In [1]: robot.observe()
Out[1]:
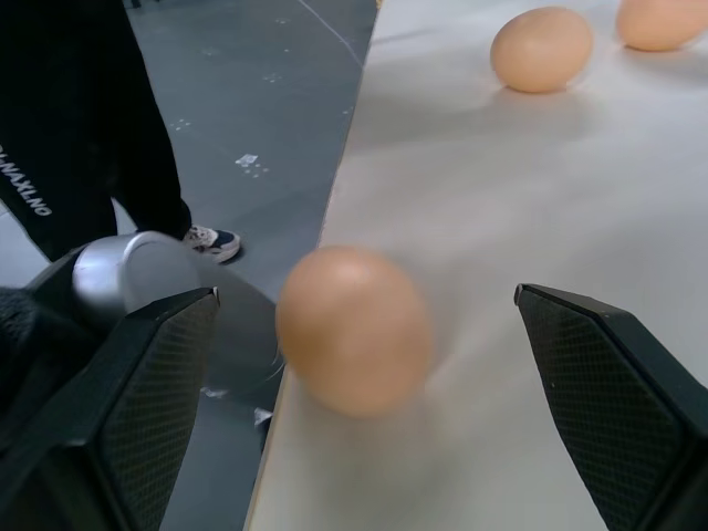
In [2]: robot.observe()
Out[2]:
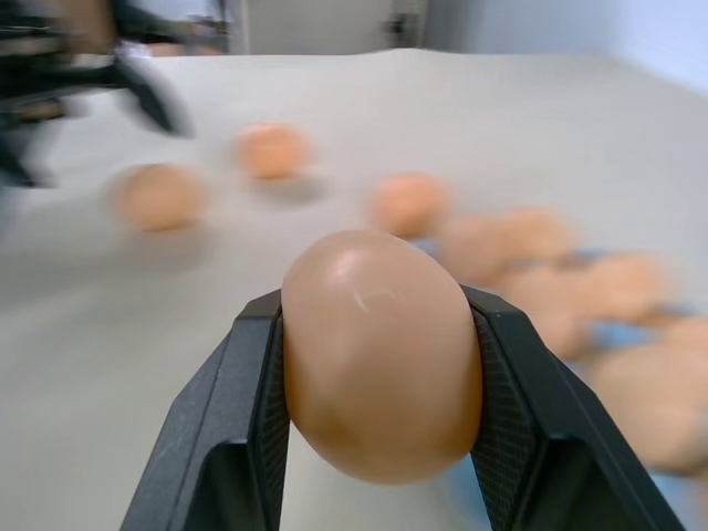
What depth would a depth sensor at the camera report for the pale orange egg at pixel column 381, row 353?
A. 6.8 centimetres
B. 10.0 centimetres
A
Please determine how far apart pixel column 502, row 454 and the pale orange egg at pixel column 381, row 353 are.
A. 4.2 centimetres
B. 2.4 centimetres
B
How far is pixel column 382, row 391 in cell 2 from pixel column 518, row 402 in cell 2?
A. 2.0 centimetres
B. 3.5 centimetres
A
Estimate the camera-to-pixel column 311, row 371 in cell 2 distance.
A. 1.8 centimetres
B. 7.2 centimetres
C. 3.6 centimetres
B
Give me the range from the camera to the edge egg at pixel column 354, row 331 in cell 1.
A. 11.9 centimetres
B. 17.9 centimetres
A
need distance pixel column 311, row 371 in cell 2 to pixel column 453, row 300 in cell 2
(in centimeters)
2.7 centimetres.
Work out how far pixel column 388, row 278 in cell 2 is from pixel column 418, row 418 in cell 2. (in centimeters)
2.3 centimetres.
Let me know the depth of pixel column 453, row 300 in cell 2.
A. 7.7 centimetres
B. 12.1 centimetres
A
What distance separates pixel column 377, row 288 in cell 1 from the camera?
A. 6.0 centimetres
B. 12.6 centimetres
B
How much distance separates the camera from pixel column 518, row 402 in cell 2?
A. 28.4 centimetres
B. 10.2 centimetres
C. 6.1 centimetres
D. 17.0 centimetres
C
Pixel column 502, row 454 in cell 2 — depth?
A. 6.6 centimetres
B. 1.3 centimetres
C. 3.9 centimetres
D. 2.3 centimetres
A
